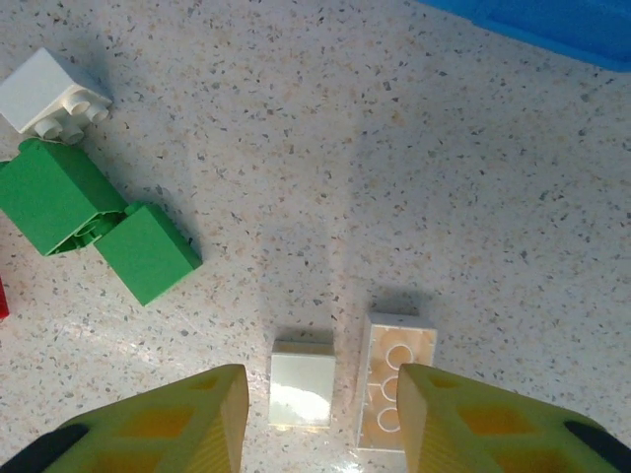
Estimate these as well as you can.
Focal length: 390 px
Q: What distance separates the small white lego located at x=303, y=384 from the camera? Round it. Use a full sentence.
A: In camera coordinates, the small white lego located at x=303, y=384 has a depth of 19 centimetres.
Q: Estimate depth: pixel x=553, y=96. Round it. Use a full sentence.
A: The camera sees pixel x=553, y=96 at a depth of 19 centimetres.
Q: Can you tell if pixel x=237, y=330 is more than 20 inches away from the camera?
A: no
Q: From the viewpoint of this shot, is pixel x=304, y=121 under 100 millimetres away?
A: no
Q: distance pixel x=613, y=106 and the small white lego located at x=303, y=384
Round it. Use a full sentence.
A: Pixel x=613, y=106 and the small white lego located at x=303, y=384 sit about 21 centimetres from each other.
